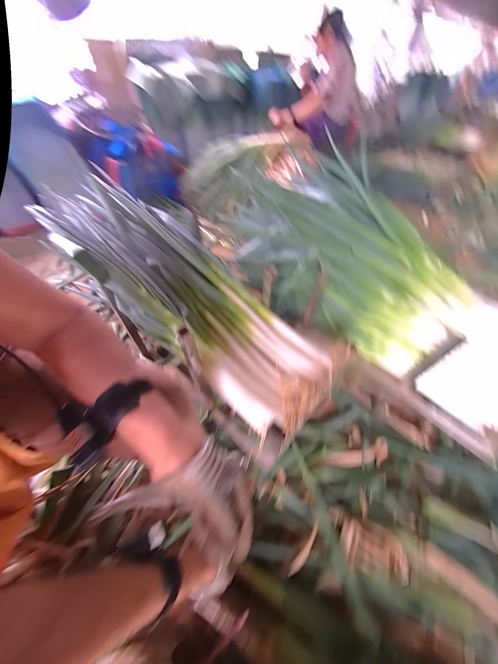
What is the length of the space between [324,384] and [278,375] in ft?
0.353

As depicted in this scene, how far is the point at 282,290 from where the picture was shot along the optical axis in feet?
2.258

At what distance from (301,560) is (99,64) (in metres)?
2.365

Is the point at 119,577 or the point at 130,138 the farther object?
the point at 130,138

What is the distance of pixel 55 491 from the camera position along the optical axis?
461mm

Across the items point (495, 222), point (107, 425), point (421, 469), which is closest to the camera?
point (107, 425)

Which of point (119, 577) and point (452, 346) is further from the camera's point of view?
point (452, 346)

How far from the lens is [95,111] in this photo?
1.241m

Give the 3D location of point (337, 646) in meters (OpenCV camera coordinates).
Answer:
(0.161, 0.571, 0.414)

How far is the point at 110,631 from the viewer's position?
0.735ft

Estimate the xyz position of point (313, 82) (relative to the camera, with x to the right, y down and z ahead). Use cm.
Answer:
(41.8, -162.1, 147.8)

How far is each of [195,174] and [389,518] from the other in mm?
1903

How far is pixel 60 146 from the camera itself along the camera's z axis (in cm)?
111.3

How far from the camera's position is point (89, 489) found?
48.3cm

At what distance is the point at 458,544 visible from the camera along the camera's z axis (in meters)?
0.509

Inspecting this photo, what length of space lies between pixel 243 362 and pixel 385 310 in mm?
359

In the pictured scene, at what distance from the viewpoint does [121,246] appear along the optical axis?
0.611m

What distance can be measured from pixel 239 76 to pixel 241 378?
2291 mm

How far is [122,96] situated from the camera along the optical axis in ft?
4.398

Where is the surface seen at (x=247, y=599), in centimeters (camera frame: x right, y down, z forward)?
(-0.3, 51.3, 43.7)

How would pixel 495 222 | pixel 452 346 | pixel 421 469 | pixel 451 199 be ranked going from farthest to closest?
1. pixel 451 199
2. pixel 495 222
3. pixel 421 469
4. pixel 452 346

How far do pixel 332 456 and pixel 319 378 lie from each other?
25.5 cm

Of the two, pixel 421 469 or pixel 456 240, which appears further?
pixel 456 240
